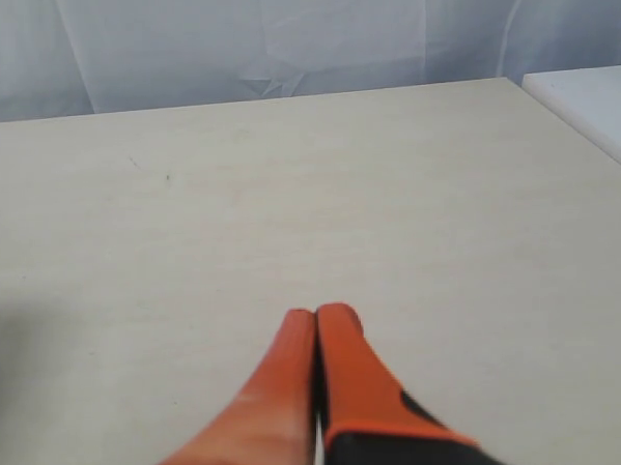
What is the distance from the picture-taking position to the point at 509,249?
39.5cm

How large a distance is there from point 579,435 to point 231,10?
558mm

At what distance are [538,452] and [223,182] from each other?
0.340 m

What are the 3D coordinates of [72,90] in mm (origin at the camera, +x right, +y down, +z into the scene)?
(-301, -180, 646)

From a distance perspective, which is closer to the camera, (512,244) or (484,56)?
(512,244)

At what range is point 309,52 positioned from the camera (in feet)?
2.153

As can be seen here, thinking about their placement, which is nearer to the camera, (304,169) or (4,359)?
(4,359)

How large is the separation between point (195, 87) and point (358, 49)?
0.719 feet

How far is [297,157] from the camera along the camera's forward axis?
1.715 feet

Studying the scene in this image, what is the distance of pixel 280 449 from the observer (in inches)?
2.62

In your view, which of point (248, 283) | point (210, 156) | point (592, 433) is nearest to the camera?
point (592, 433)

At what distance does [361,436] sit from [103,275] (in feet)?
1.189

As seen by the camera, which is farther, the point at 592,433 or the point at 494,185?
the point at 494,185

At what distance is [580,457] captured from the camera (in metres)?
0.267

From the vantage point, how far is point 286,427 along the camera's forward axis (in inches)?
2.85

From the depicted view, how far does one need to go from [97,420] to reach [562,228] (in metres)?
0.359

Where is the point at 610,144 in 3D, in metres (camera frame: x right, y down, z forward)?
(0.298, -0.088, 0.507)

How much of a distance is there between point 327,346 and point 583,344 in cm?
28.3

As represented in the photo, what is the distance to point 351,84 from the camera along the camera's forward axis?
0.690m

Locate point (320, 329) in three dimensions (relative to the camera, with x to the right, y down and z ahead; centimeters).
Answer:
(0.2, 1.9, 10.3)

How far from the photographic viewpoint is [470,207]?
44.0 centimetres

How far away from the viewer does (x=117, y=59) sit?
24.80 inches

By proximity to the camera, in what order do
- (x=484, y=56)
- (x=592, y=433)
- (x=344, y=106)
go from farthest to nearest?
1. (x=484, y=56)
2. (x=344, y=106)
3. (x=592, y=433)
